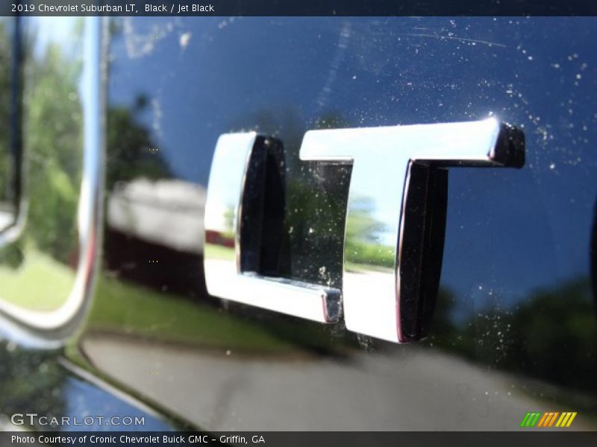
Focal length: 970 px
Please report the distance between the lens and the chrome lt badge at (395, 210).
21.6 cm

